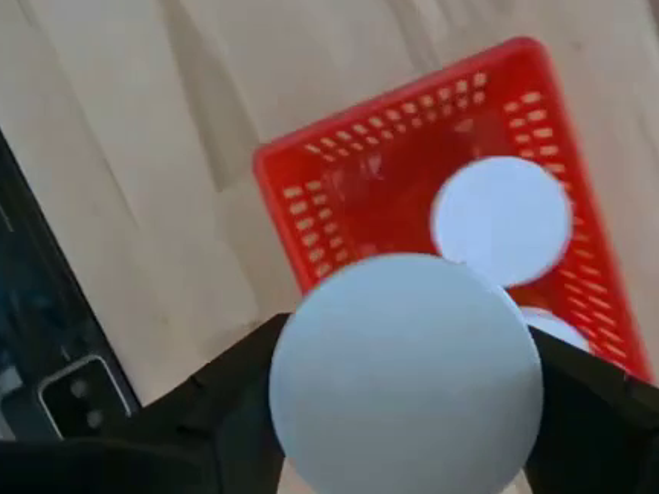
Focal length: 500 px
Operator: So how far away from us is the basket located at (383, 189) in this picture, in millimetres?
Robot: 238
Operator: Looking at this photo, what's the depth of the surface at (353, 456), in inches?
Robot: 3.1
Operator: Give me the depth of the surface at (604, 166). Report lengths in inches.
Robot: 8.5
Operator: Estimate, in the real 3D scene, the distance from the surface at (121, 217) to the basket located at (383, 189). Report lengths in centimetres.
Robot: 14.2
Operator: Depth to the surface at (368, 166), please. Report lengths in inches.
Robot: 9.3
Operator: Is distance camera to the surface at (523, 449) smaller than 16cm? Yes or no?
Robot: yes
